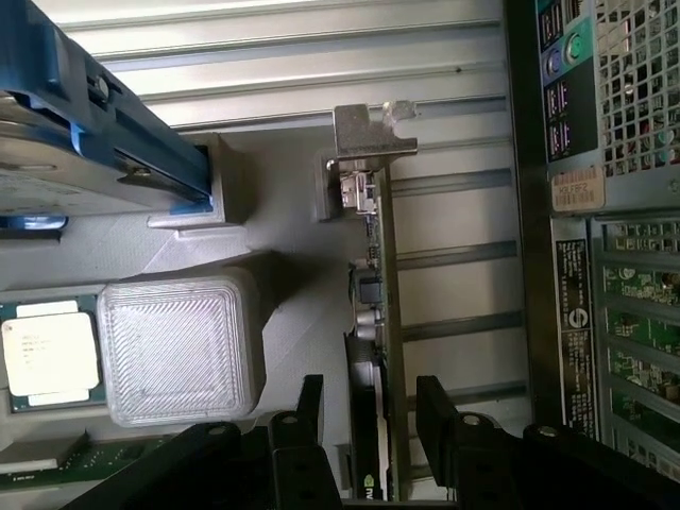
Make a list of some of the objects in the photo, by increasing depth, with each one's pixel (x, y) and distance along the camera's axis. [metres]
1. clear plastic container: [186, 345], 0.077 m
2. green circuit board: [652, 430], 0.180 m
3. computer processor chip: [56, 353], 0.199 m
4. green circuit board: [94, 461], 0.201 m
5. green circuit board: [662, 287], 0.212 m
6. green circuit board: [663, 336], 0.213 m
7. green circuit board: [665, 384], 0.214 m

